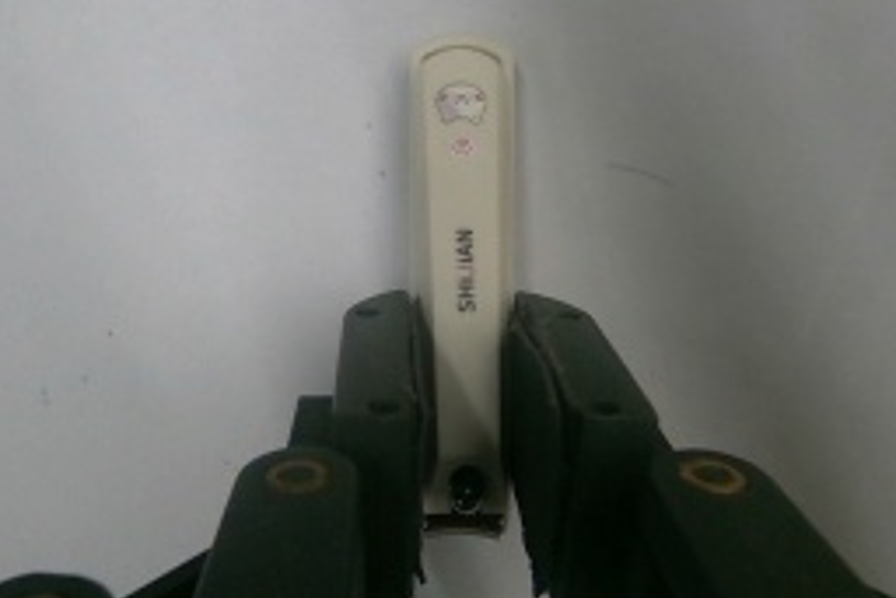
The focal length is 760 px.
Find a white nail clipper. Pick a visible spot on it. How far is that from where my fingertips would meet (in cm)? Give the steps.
Where the fingertips would meet: at (461, 383), depth: about 11.2 cm
White nail clipper: at (460, 68), depth: about 9.3 cm
Forward = object depth - fingertip depth = 9.3 - 11.2 = -1.9 cm
Right of the fingertips: about -0.2 cm
Down from the fingertips: about -4.0 cm
Straight-line distance = sqrt(forward^2 + right^2 + down^2) = sqrt((-1.9)^2 + (-0.2)^2 + (-4.0)^2) = 4.4 cm
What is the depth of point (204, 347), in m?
0.113
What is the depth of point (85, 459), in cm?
11.1
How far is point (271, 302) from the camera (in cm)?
11.4
